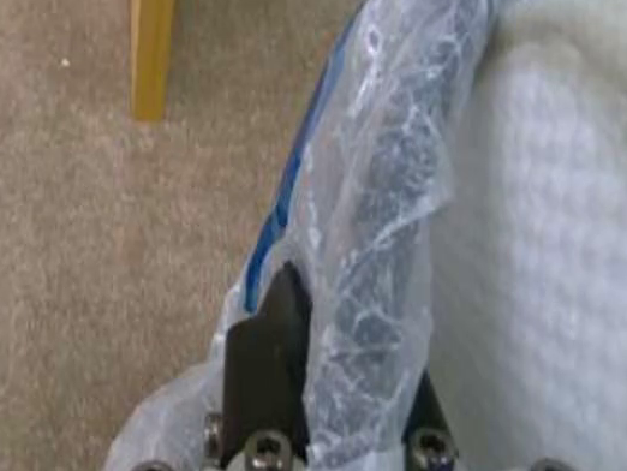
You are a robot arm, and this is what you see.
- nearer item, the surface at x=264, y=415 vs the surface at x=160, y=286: the surface at x=264, y=415
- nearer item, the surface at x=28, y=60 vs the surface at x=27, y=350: the surface at x=27, y=350
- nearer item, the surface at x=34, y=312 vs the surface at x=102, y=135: the surface at x=34, y=312
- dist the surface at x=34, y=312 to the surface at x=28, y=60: 186 mm
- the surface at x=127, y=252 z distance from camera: 422 mm
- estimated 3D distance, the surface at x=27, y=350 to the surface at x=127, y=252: 89 mm
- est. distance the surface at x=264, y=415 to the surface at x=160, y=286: 326 mm
